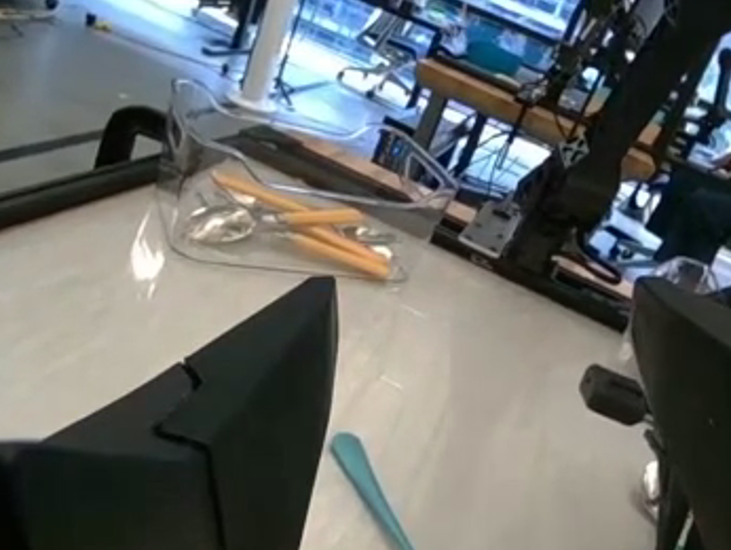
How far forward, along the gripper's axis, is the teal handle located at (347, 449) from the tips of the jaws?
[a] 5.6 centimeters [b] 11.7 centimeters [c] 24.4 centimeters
c

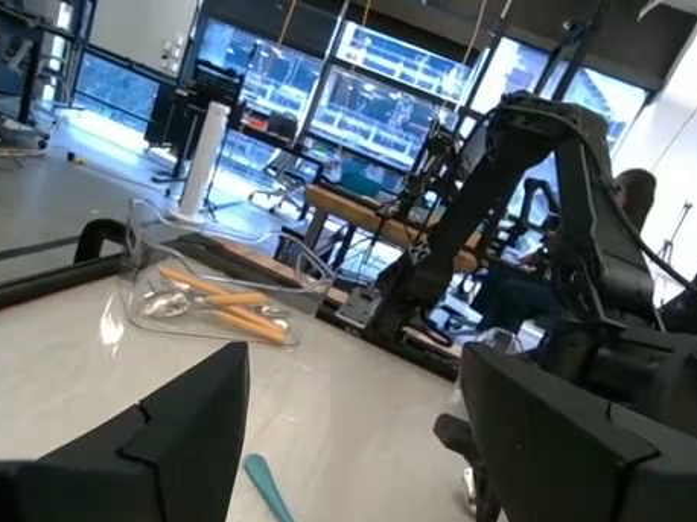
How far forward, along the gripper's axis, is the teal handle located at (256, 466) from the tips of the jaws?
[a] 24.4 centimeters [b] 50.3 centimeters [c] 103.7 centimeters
a

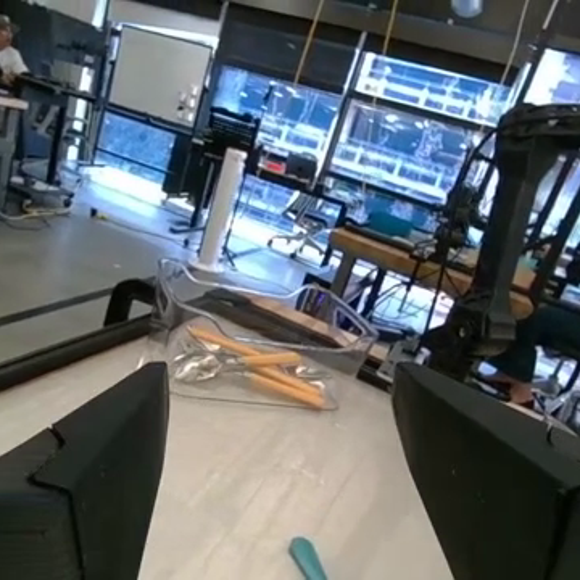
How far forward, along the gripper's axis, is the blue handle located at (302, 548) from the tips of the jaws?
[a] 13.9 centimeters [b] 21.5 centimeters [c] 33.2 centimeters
b

